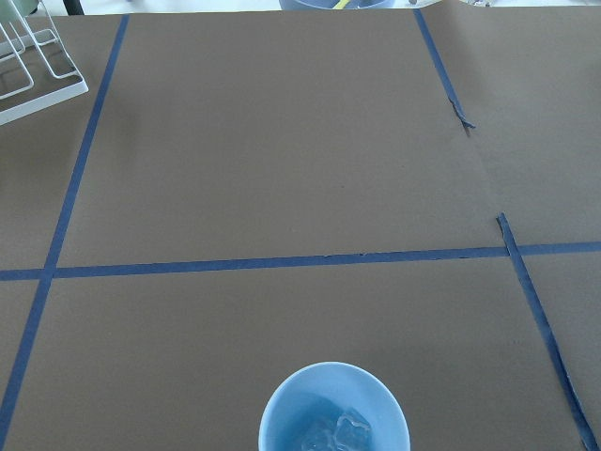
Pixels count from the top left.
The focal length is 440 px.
Prompt: Estimate the true distance between pixel column 29, row 147 and pixel column 120, row 290.
(A) 14.2 cm (B) 20.9 cm
Response: (B) 20.9 cm

Prompt: Estimate the true distance between pixel column 131, row 19 and pixel column 10, row 215.
(A) 33.5 cm (B) 16.7 cm (C) 67.1 cm
Response: (A) 33.5 cm

Prompt: Estimate the true distance between pixel column 370, row 152 and pixel column 85, row 50.
(A) 38.4 cm (B) 21.0 cm
Response: (A) 38.4 cm

Prompt: How far away from the viewer does pixel column 85, row 50 sit?
(A) 226.2 cm (B) 54.8 cm (C) 141.0 cm (D) 88.0 cm
Response: (B) 54.8 cm

Prompt: What's the range from the camera to pixel column 10, row 215?
(A) 40.1 cm (B) 19.8 cm (C) 28.2 cm
Response: (A) 40.1 cm

Prompt: Which object lies further away from the lens, pixel column 29, row 147 or pixel column 120, row 290?
(A) pixel column 29, row 147 (B) pixel column 120, row 290
Response: (A) pixel column 29, row 147

Prompt: Can you tell how far pixel column 370, row 152 is from the camera?
(A) 45.4 cm (B) 25.8 cm
Response: (A) 45.4 cm

Prompt: So how far away from us is pixel column 552, row 17 in this picture?
(A) 210.6 cm (B) 113.5 cm (C) 61.2 cm
Response: (C) 61.2 cm

